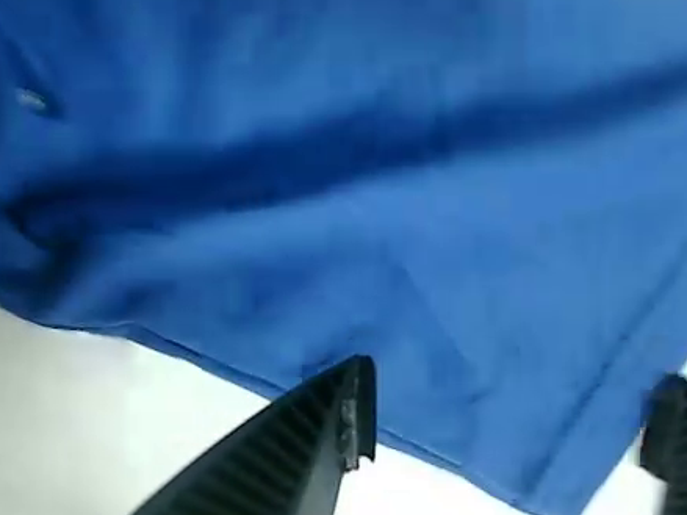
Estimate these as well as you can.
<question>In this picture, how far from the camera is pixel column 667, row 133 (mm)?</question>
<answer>The depth is 181 millimetres.</answer>
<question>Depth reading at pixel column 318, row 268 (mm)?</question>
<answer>Around 206 millimetres.</answer>
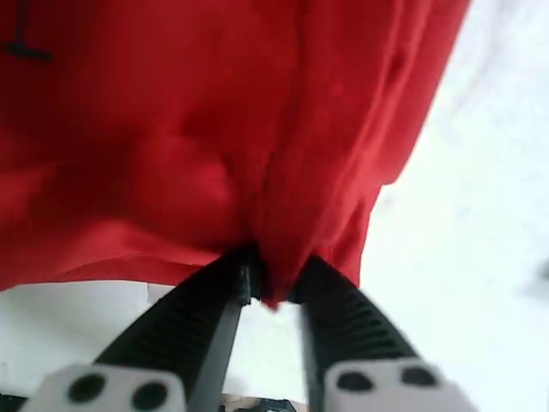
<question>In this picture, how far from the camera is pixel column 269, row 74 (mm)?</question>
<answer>The depth is 121 millimetres.</answer>
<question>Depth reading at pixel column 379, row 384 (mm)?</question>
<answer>Around 73 millimetres.</answer>
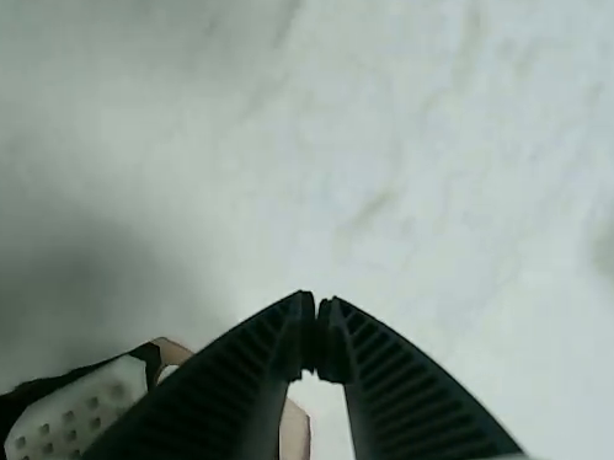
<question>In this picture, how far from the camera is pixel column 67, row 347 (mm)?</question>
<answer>The depth is 226 millimetres.</answer>
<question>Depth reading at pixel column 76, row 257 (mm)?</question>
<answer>Around 217 millimetres.</answer>
